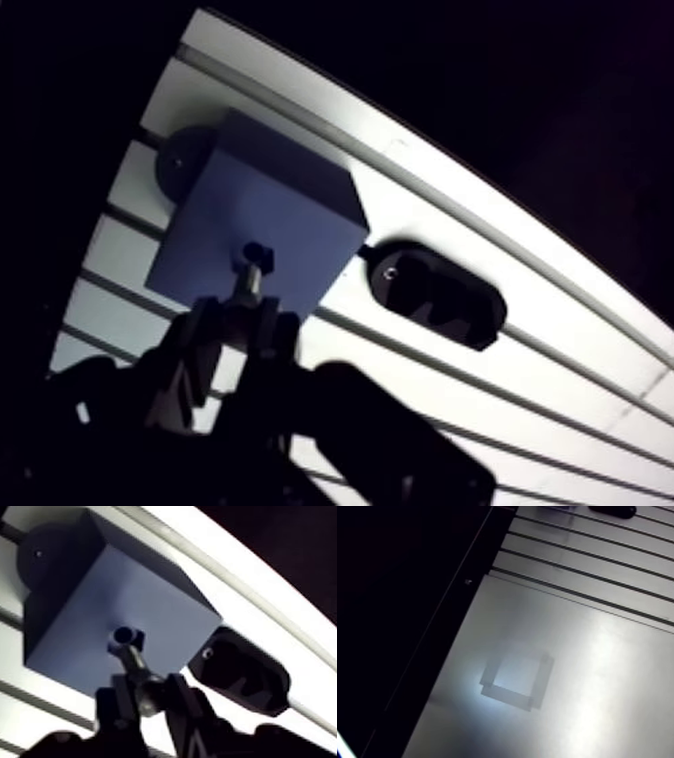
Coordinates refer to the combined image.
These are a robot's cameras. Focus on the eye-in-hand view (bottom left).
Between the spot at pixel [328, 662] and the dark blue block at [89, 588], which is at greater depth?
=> The spot at pixel [328, 662]
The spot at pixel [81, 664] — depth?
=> 22.2 cm
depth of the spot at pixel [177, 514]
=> 27.2 cm
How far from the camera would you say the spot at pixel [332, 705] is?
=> 40.3 cm
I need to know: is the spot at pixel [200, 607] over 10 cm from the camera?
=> Yes
